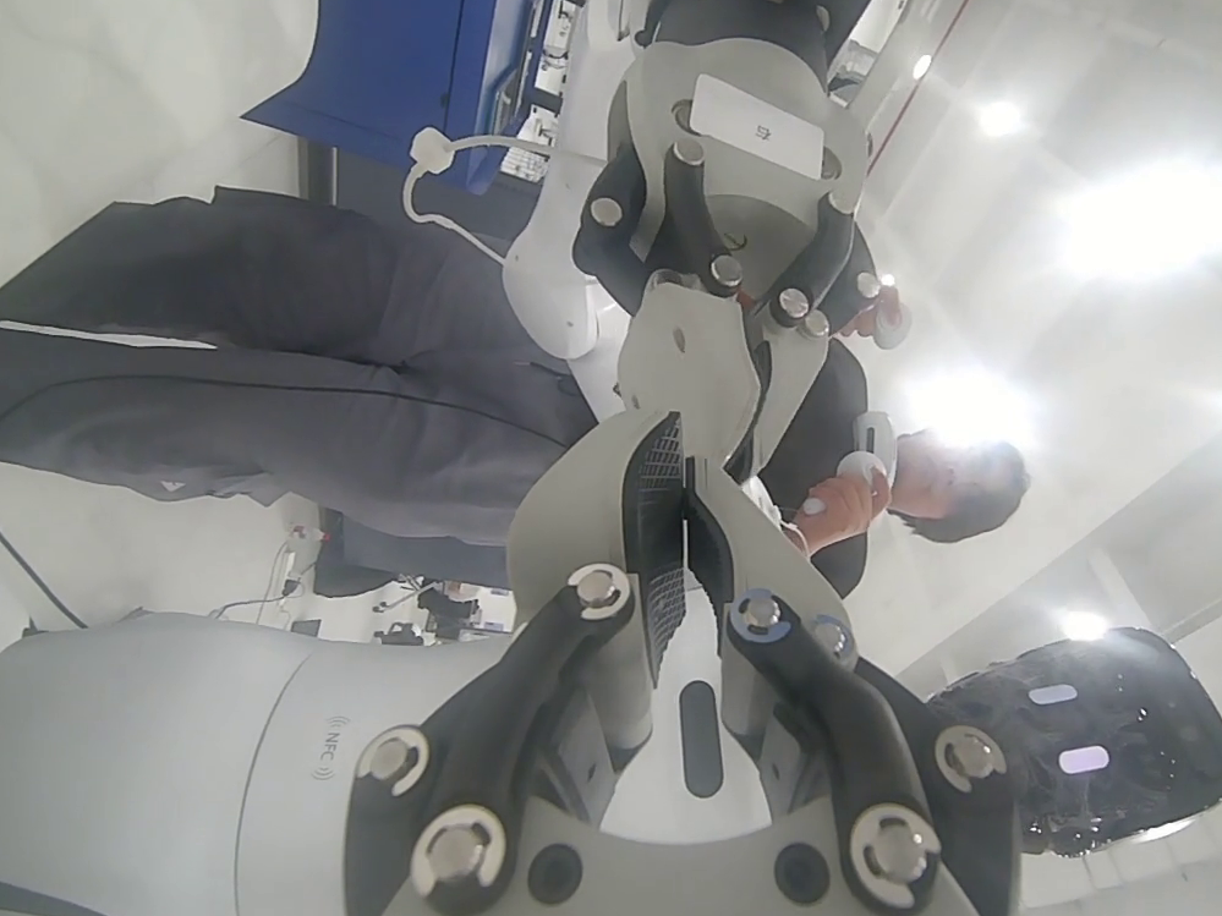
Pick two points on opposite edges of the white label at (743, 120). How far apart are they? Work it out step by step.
Actual size: about 3.8 cm
Endpoints: (694, 100), (822, 153)
Size in pixels = sqrt((822 - 694)^2 + (153 - 100)^2) = 139 px
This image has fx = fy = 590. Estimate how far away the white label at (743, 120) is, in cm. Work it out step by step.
Depth = focal length * actual size / size in pixels = 590 * 3.8 / 139 = 16.1 cm
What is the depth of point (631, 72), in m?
0.154
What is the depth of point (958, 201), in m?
6.745
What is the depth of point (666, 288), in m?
0.139
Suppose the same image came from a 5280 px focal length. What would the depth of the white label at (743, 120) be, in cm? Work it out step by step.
Depth = focal length * actual size / size in pixels = 5280 * 3.8 / 139 = 144.3 cm
